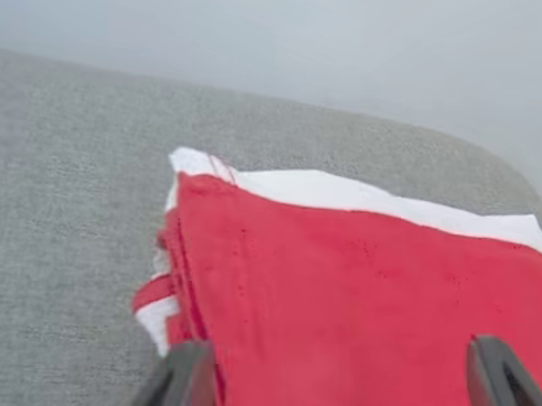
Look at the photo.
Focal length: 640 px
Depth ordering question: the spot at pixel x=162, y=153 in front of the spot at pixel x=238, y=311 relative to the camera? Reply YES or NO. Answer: NO.
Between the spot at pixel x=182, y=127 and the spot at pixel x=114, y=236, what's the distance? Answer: 3.8 inches.
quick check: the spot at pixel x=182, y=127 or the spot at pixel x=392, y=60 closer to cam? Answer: The spot at pixel x=182, y=127.
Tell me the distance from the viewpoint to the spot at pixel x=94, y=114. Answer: 12.9 inches.
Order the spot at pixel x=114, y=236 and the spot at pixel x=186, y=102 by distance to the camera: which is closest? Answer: The spot at pixel x=114, y=236.
